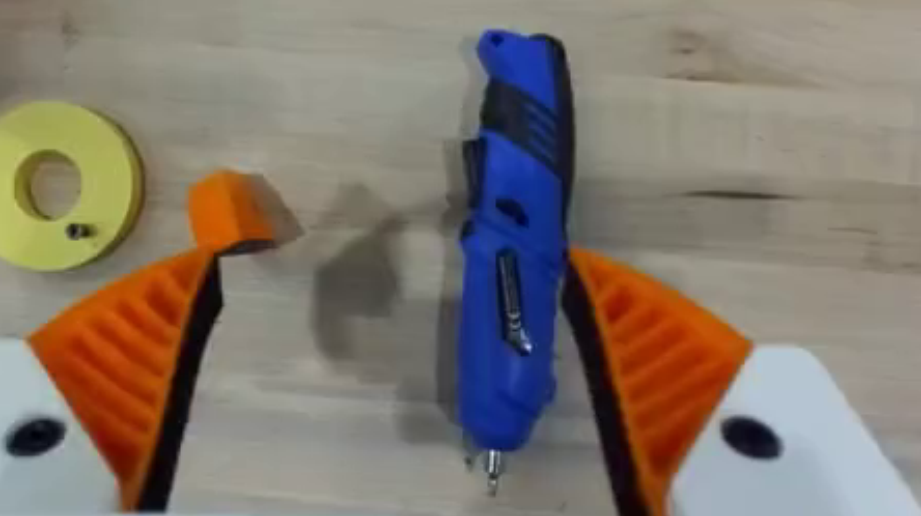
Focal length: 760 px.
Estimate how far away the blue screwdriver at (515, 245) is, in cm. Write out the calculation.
Physical size ≈ 20.1 cm
Edges: (511, 451), (521, 36)
Size in the image = √((521 − 511)² + (451 − 36)²) = 415 px
Distance from the camera = focal length × physical size ÷ size in the image = 760 × 20.1 ÷ 415 = 36.8 cm
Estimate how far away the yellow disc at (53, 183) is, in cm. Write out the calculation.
Physical size ≈ 8.8 cm
Edges: (53, 102), (53, 270)
Size in the image = 270 − 102 = 168 px
Distance from the camera = focal length × physical size ÷ size in the image = 760 × 8.8 ÷ 168 = 39.8 cm
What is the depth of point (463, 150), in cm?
38.3
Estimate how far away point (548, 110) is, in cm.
36.5
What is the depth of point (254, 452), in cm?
40.5
